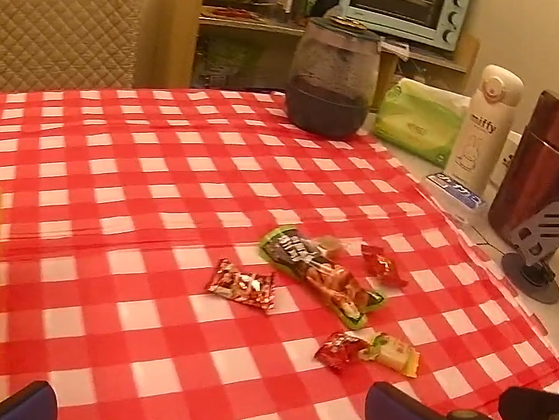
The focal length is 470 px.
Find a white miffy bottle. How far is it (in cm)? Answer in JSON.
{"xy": [482, 128], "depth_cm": 53.3}
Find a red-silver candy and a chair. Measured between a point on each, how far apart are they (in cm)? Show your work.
Red-silver candy: at (242, 285), depth ≈ 36.7 cm
Chair: at (59, 20), depth ≈ 104.9 cm
Offset across the image ≈ 77.0 cm
Depth offset = 104.9 − 36.7 = 68.2 cm
Distance = √(offset across the image² + depth offset²) = √(77.0² + 68.2²) = 102.9 cm
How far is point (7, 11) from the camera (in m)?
0.982
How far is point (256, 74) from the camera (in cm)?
148.4
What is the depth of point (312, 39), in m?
0.586
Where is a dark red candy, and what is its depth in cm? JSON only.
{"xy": [339, 349], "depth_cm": 32.5}
